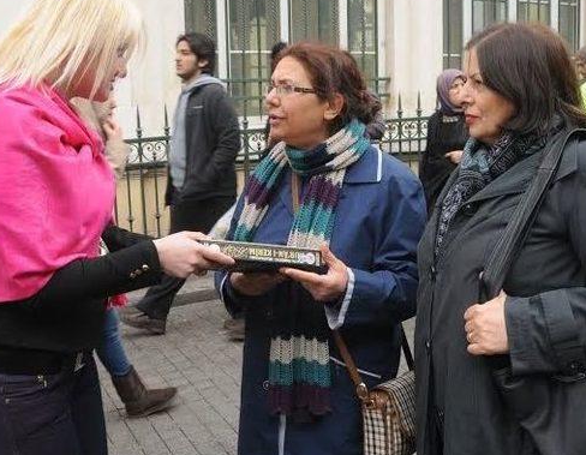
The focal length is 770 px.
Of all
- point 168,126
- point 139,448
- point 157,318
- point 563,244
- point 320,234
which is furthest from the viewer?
point 168,126

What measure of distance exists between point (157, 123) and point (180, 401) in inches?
149

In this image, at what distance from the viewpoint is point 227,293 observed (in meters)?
2.37

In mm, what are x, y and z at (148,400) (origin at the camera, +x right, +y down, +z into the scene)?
(-794, 948, 4230)

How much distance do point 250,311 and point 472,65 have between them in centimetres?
99

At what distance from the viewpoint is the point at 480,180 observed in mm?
1916

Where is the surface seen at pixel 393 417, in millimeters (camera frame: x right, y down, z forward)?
(276, 523, 2127)

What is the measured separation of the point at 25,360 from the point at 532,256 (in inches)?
47.3

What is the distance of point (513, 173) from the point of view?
1.83 meters

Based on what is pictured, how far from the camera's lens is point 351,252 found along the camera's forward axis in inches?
87.8

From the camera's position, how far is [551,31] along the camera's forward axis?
1875 mm

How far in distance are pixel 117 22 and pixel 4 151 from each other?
0.42m

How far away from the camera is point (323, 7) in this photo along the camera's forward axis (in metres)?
8.38

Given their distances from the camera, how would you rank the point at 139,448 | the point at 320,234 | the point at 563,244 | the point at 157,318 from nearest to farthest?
the point at 563,244, the point at 320,234, the point at 139,448, the point at 157,318

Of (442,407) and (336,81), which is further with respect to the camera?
(336,81)

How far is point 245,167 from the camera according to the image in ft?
23.9

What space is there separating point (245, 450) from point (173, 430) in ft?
5.95

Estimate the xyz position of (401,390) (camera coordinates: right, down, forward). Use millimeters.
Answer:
(307, 461, 2176)

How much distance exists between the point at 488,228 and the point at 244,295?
831mm

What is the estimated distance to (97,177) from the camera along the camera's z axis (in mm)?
1810

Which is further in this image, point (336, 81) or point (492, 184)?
point (336, 81)

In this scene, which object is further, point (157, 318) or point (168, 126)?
point (168, 126)

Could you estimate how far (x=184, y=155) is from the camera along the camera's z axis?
5625 millimetres
